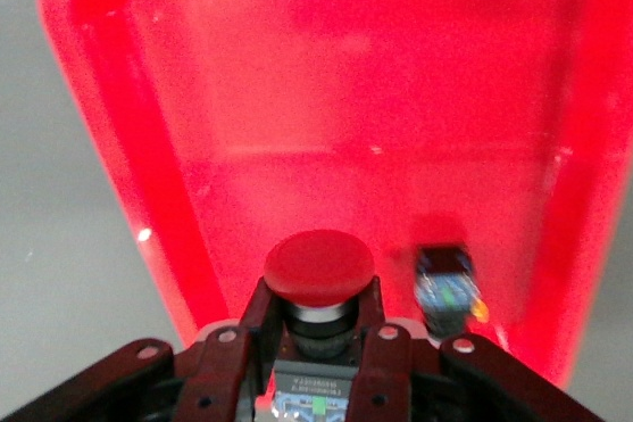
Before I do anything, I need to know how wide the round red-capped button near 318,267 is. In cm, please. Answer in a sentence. The breadth of the round red-capped button near 318,267 is about 3.8cm.
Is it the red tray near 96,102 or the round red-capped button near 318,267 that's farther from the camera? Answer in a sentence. Of the red tray near 96,102 and the round red-capped button near 318,267, the camera is farther from the red tray.
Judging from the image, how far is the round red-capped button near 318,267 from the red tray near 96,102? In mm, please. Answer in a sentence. The distance of the round red-capped button near 318,267 from the red tray near 96,102 is about 147mm.
